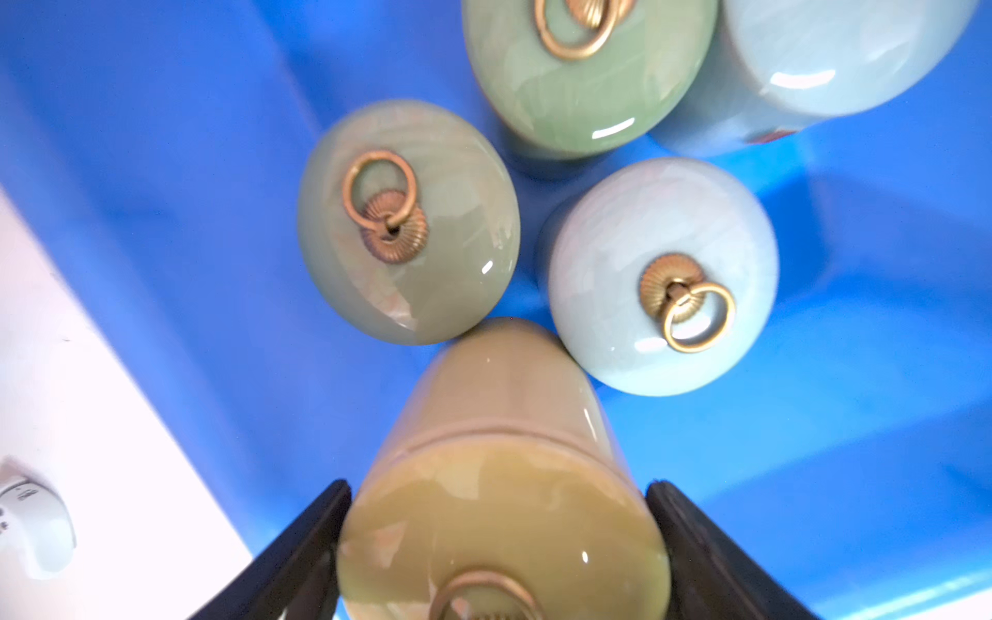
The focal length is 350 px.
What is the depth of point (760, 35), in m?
0.104
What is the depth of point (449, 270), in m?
0.118
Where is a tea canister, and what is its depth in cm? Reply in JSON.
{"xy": [408, 216], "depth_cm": 10.7}
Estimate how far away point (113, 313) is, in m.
0.090
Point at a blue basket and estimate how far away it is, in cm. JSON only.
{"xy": [170, 106], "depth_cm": 11.9}
